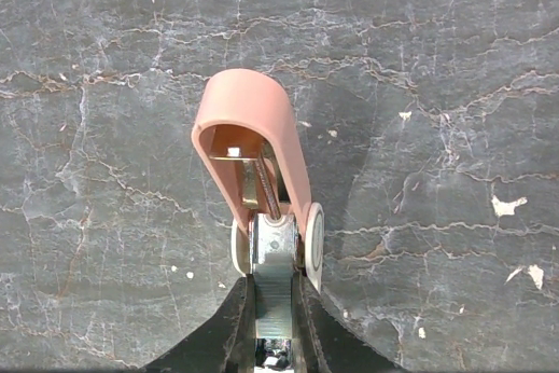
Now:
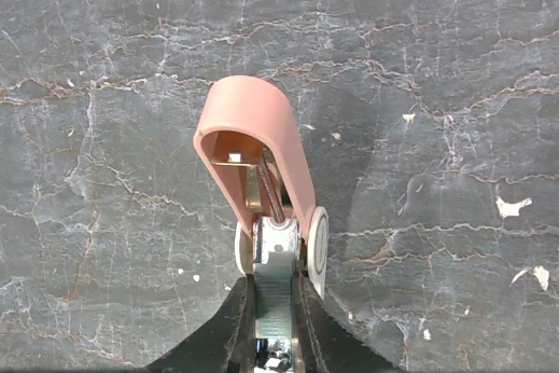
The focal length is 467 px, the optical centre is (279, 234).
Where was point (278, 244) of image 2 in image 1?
[274, 241]
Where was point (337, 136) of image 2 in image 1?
[334, 133]
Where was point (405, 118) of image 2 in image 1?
[402, 115]
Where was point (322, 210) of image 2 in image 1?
[318, 207]
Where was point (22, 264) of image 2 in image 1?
[11, 260]
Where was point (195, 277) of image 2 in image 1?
[189, 274]
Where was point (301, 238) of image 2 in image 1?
[298, 235]
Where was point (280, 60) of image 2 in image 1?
[276, 57]
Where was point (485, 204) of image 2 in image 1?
[480, 202]
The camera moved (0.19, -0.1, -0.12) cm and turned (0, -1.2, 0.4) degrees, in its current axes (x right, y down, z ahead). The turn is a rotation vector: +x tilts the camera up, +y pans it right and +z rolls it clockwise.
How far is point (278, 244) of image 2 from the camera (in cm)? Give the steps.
Same point in image 1: (274, 241)
Lens distortion: small
Corrected for the turn = (274, 241) rotated by (0, 1.2, -0.4) degrees = (284, 241)
Disparity in x = 284 − 278 = 6 px, too small to triangulate
Depth ≈ 15.4 cm
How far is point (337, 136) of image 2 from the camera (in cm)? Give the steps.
Same point in image 1: (334, 133)
Lens distortion: small
Corrected for the turn = (334, 133) rotated by (0, 1.2, -0.4) degrees = (343, 132)
Disparity in x = 343 − 337 = 6 px, too small to triangulate
Depth ≈ 17.1 cm
